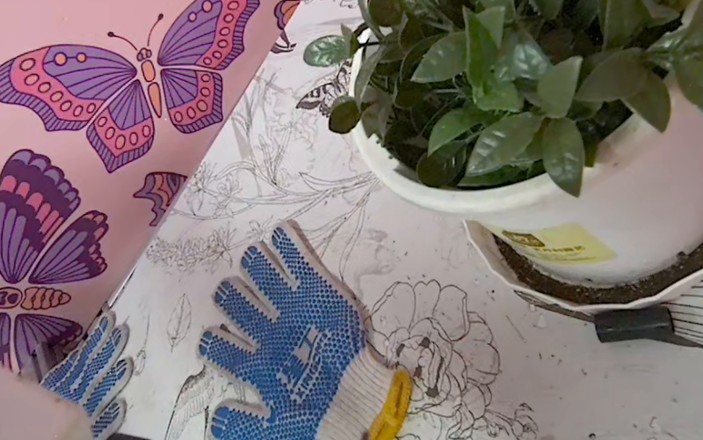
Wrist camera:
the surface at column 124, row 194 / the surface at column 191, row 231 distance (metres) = 0.144
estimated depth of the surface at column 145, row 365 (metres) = 0.565
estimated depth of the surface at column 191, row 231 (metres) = 0.602
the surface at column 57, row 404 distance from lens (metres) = 0.109
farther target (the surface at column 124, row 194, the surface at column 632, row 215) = surface at column 124, row 194
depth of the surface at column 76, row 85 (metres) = 0.611
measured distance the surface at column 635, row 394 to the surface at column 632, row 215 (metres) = 0.097
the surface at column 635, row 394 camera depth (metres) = 0.311
